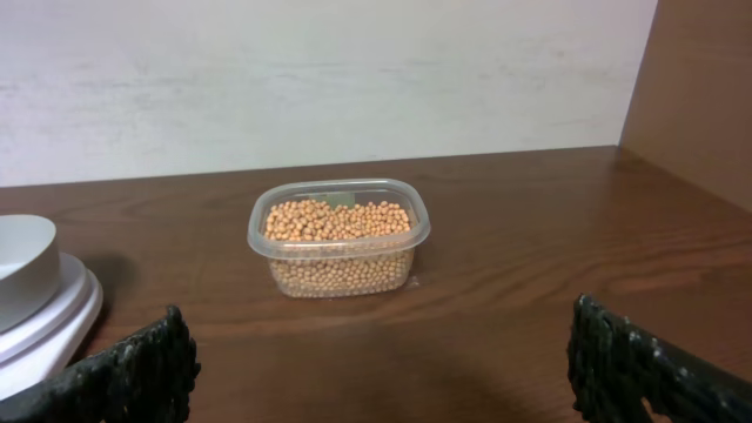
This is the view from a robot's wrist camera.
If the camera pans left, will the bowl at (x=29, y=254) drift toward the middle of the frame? yes
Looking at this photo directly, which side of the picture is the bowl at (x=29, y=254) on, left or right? left
